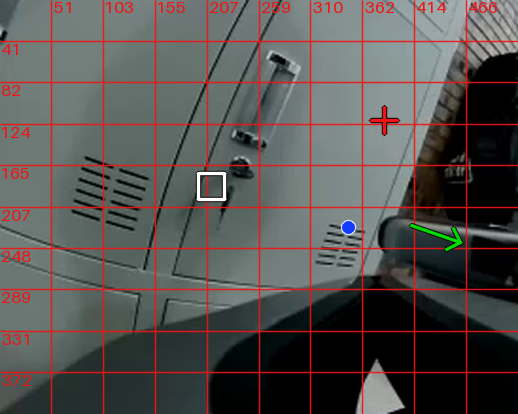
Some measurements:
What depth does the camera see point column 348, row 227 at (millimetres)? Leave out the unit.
393

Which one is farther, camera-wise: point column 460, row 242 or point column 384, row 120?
point column 384, row 120

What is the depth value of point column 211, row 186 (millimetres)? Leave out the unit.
324

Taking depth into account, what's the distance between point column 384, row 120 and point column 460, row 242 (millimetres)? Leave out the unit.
279

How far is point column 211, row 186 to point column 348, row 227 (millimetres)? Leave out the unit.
194

